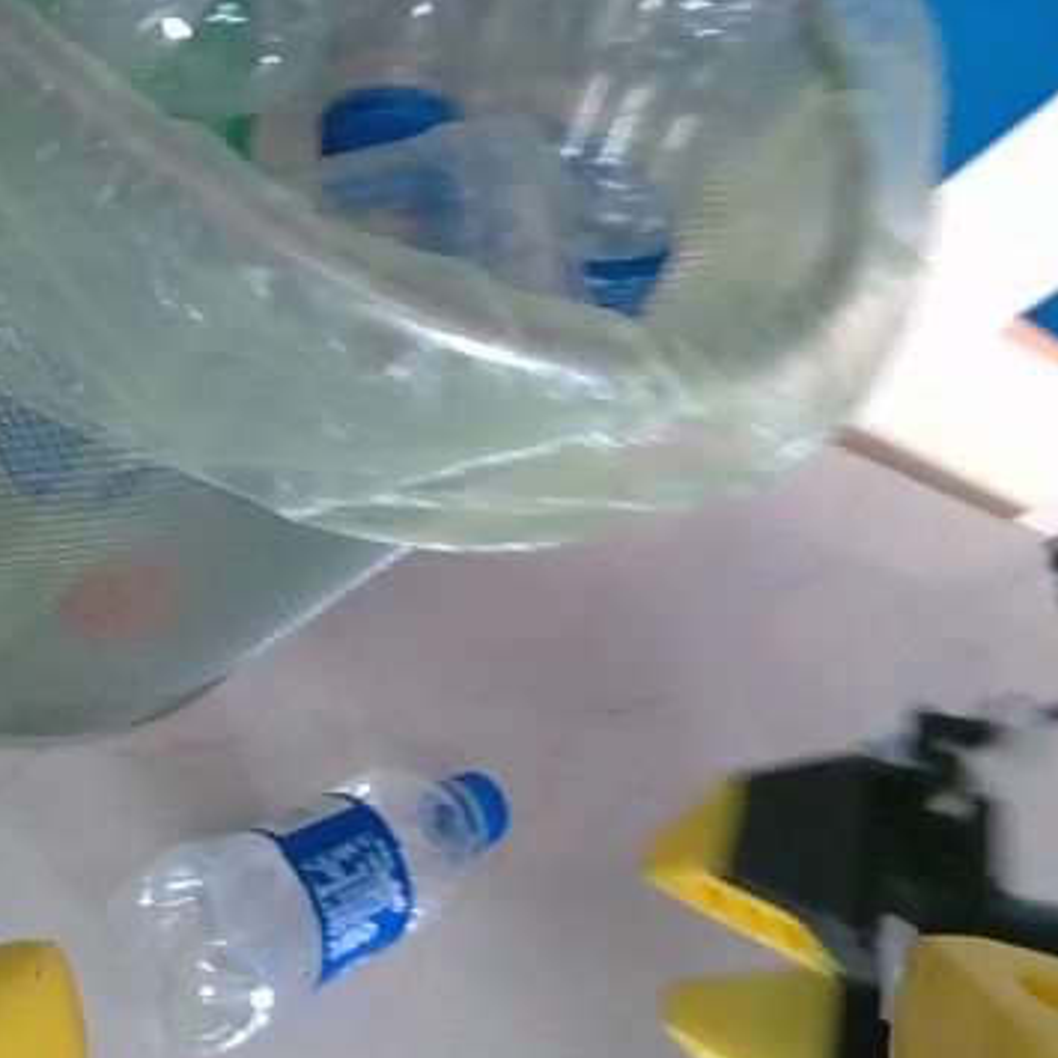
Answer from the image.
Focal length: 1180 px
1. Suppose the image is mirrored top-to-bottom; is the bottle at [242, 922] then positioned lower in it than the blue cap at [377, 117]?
no
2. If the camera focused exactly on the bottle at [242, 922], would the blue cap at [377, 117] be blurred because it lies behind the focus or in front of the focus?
in front of the focus
